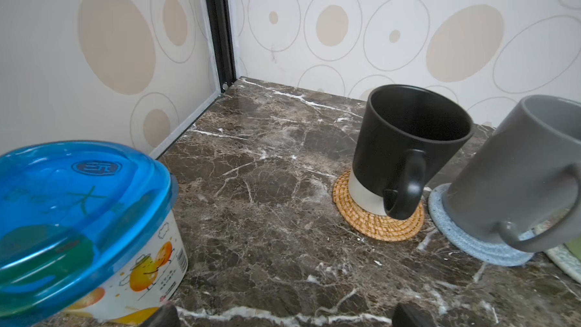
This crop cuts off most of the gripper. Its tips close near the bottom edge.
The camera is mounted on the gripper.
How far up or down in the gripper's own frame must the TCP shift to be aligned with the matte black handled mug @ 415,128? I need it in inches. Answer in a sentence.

The up/down move of the end effector in its own frame that lines it up with the matte black handled mug @ 415,128 is 1.7 in up.

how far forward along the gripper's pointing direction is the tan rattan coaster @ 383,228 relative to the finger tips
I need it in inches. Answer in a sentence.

Ignoring sideways offset, the tan rattan coaster is ahead of the fingertips along the gripper's pointing direction by 5.3 in.

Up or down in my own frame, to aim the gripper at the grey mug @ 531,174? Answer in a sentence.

In the end effector's frame, the vertical direction toward the grey mug @ 531,174 is up.

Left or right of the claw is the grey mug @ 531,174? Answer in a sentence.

With the gripper as reference, the grey mug @ 531,174 sits to the right.

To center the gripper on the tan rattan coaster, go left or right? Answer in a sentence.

To line up with the tan rattan coaster, the gripper must shift right.

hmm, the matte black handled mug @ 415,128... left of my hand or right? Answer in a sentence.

Aligning the TCP with the matte black handled mug @ 415,128 requires a shift to the right.

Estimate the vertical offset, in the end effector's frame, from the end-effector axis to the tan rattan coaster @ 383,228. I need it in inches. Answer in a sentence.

The up/down move of the end effector in its own frame that lines it up with the tan rattan coaster @ 383,228 is 1.9 in down.

